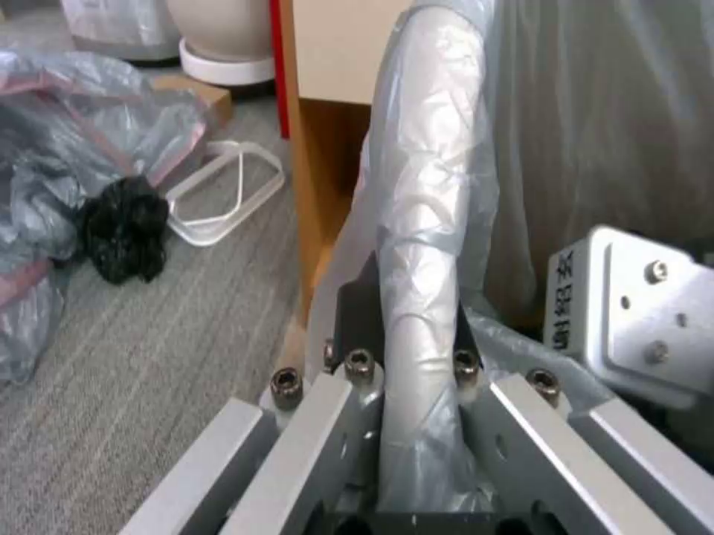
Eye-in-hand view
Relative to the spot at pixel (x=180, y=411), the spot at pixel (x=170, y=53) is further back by 0.681 metres.
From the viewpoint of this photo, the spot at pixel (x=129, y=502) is 0.406 metres away.
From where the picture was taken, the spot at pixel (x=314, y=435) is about 0.077 metres away.
